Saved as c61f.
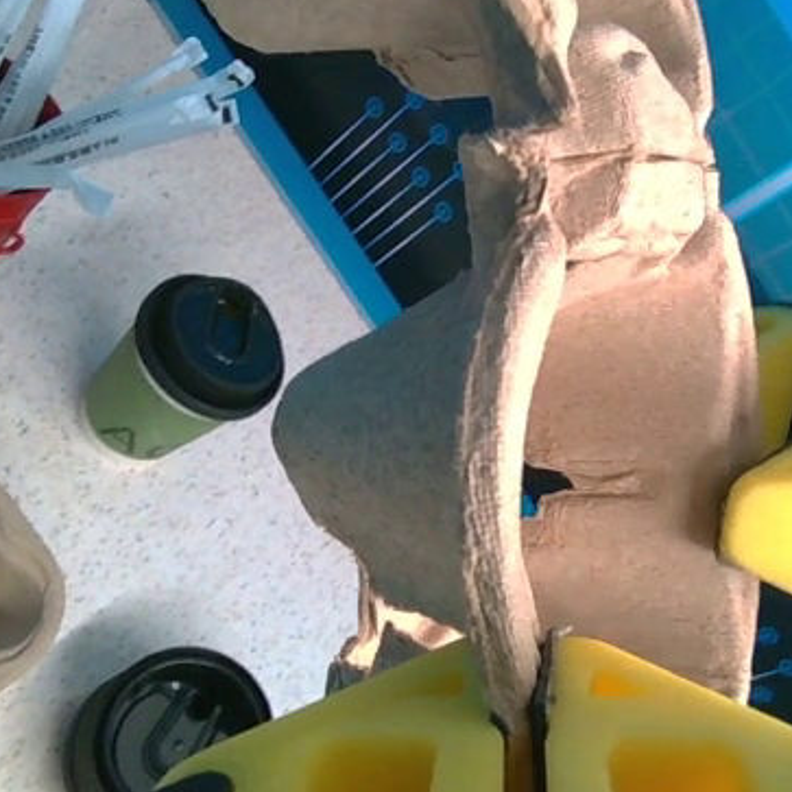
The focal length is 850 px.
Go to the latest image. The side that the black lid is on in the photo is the left.
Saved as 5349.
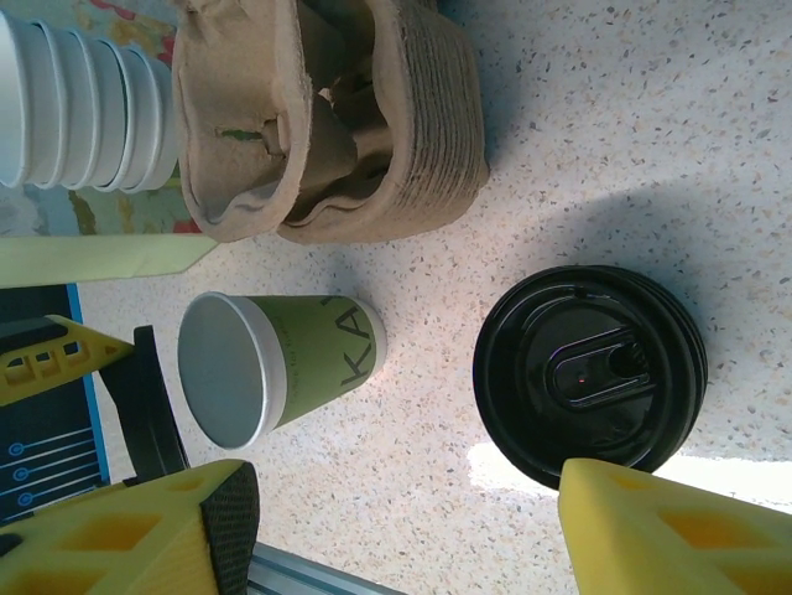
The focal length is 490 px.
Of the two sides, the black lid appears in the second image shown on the right.
